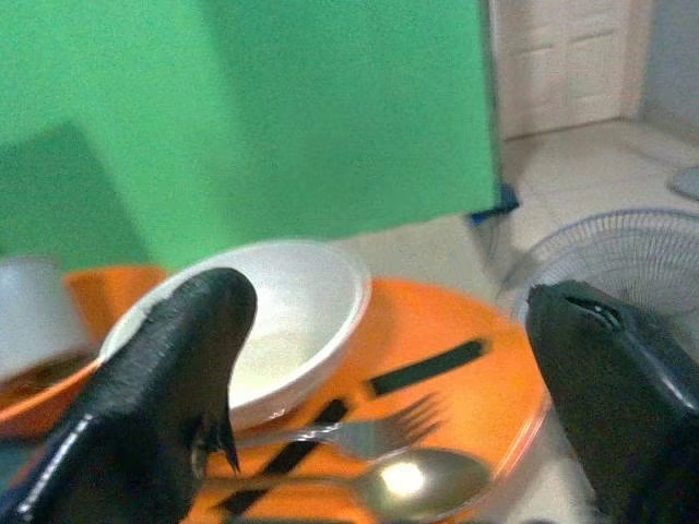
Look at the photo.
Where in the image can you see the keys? I don't see the keys anywhere in the frame.
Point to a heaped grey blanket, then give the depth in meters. There isn't a heaped grey blanket in this view.
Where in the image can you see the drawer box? I'd need a view that shows the drawer box, and this one doesn't.
At which pixel can you see a metal fork, and how far away, in meters? (365, 435), 0.227m
